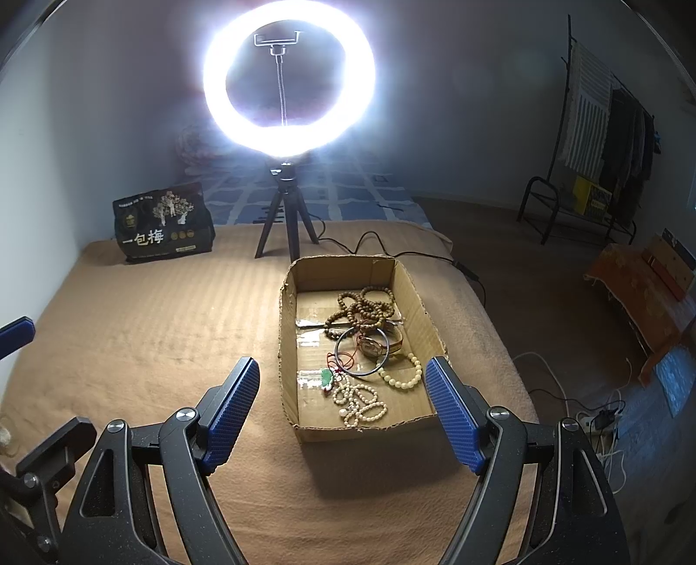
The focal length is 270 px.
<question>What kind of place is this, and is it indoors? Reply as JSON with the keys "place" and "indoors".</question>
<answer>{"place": "bedroom", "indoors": true}</answer>
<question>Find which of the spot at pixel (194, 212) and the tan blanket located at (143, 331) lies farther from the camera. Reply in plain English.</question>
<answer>Depth comparison of the spot at pixel (194, 212) and the tan blanket located at (143, 331): the farther is the spot at pixel (194, 212).</answer>
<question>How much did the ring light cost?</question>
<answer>Can't tell from the photo.</answer>
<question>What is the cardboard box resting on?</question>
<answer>The cardboard box is resting on a tan blanket.</answer>
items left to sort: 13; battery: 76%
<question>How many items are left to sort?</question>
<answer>There are 13 items left to sort.</answer>
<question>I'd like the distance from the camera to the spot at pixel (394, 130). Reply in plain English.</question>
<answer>From the viewpoint of this photo, the spot at pixel (394, 130) is 1450 mm away.</answer>
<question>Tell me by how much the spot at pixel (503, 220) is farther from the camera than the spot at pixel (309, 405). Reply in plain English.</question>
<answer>The depth of the spot at pixel (503, 220) exceeds that of the spot at pixel (309, 405) by 1313 mm.</answer>
